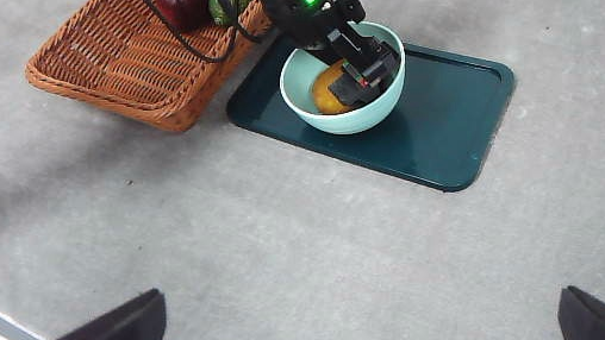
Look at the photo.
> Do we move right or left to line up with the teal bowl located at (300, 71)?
left
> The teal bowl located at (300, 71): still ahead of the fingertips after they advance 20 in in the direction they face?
no
